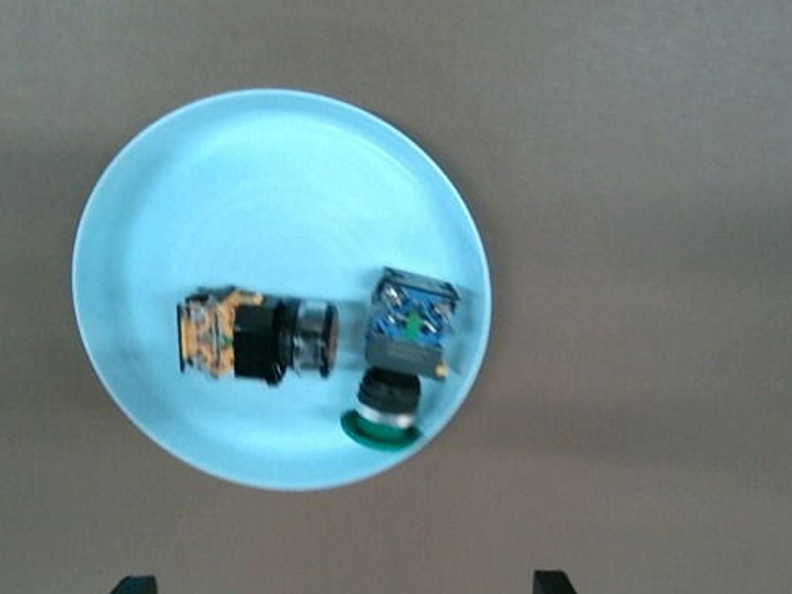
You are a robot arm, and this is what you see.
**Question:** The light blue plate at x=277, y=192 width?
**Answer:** Roughly 18.3 centimeters

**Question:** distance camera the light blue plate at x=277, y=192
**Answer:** Roughly 28.1 centimeters

